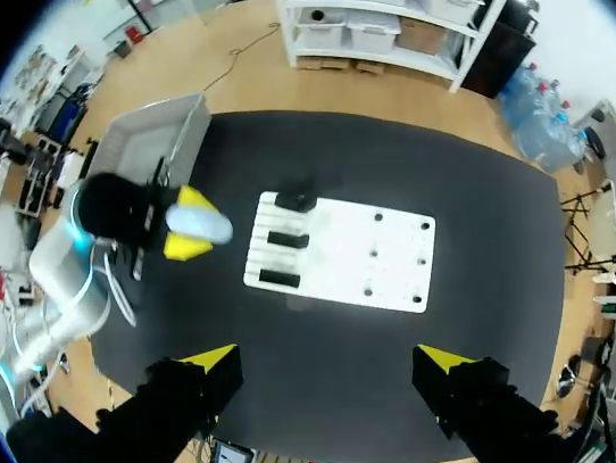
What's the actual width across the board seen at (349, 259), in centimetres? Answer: The breadth of the board seen at (349, 259) is about 15.9 centimetres.
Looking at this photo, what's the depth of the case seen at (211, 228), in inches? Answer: The estimated depth of the case seen at (211, 228) from the camera is 6.6 inches.
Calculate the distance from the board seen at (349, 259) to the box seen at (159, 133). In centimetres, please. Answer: The box seen at (159, 133) lies at a distance from the board seen at (349, 259) of about 55.2 centimetres.
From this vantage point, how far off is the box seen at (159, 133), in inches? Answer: The estimated depth of the box seen at (159, 133) from the camera is 15.8 inches.
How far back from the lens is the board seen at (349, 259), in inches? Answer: In camera coordinates, the board seen at (349, 259) has a depth of 14.6 inches.
